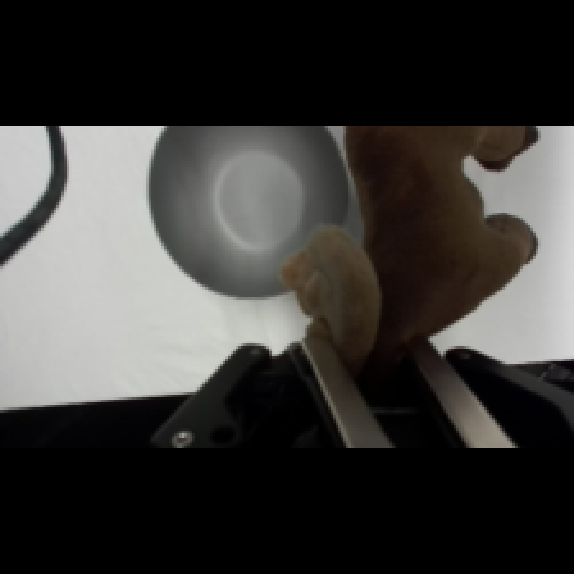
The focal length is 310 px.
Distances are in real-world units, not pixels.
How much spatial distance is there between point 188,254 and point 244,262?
57 mm

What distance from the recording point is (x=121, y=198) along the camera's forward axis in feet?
1.112

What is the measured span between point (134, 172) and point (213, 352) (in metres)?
0.217

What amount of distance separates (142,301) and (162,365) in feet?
0.276

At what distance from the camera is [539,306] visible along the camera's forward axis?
30.8 centimetres

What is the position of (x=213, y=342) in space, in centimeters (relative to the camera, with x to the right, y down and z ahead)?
(-8.8, 6.1, 36.7)

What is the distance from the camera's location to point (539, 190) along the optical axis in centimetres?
28.2

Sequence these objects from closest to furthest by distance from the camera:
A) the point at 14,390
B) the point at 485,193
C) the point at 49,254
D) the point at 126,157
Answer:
the point at 485,193 → the point at 126,157 → the point at 49,254 → the point at 14,390

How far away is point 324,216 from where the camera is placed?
30.6cm

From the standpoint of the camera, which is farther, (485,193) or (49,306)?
(49,306)

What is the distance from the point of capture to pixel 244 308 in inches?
13.83

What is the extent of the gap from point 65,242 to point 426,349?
0.407 metres

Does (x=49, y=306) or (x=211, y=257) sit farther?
(x=49, y=306)

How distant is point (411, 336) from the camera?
0.375ft

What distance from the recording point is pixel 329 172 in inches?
11.52

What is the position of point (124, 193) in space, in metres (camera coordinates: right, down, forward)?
(-0.178, -0.106, 0.337)

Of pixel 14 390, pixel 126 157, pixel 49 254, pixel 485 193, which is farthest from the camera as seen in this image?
pixel 14 390

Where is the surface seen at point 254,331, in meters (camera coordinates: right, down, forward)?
(-0.038, 0.047, 0.357)

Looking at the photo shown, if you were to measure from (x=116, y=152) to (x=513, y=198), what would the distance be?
397mm

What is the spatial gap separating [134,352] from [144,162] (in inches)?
8.81

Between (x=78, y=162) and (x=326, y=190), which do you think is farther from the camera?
(x=78, y=162)

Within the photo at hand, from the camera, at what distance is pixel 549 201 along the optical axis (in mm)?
283

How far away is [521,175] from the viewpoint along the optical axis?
0.281m
